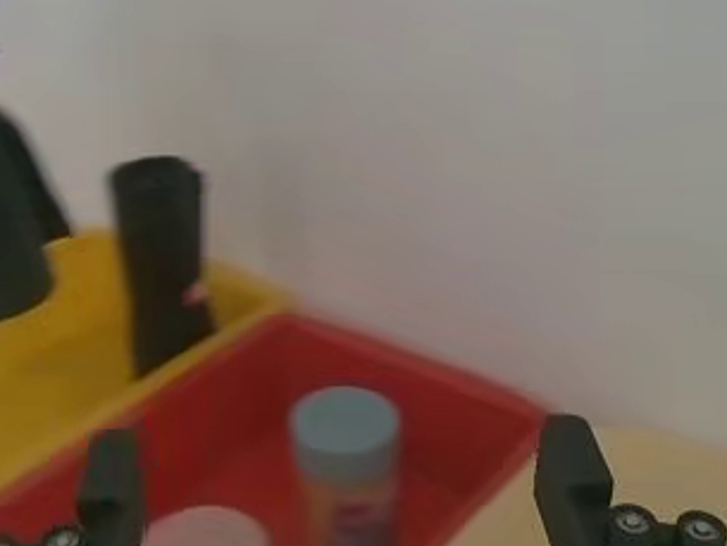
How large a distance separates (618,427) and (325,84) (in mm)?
230

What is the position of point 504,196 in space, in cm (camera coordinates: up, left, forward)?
(3.7, -6.8, 46.5)

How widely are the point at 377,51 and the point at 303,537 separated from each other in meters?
0.243

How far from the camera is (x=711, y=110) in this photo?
0.387 meters

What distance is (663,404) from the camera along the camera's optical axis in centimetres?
45.4

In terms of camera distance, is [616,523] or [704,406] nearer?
[616,523]

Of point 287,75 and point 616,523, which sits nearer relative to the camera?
point 616,523

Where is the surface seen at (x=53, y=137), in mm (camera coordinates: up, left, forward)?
(98, 223, 661)

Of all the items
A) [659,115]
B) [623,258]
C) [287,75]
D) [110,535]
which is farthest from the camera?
[287,75]

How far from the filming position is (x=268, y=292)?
55.7 centimetres

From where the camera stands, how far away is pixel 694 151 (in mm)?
398

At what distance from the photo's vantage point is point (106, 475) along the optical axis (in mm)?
159

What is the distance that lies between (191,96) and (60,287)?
148mm

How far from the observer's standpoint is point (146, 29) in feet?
1.844

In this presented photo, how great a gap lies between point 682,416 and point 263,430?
0.740 ft

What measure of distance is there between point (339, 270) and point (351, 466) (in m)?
0.151

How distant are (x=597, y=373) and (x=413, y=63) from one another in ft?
0.581

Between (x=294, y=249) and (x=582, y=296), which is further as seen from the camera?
(x=294, y=249)

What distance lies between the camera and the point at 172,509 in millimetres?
486

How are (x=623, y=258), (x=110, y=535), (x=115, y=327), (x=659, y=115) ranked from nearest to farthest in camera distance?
(x=110, y=535) < (x=659, y=115) < (x=623, y=258) < (x=115, y=327)

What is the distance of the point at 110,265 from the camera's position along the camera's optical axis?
0.610 m

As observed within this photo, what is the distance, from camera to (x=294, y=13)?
0.491 metres

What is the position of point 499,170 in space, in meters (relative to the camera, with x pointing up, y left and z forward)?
(0.050, -0.065, 0.461)
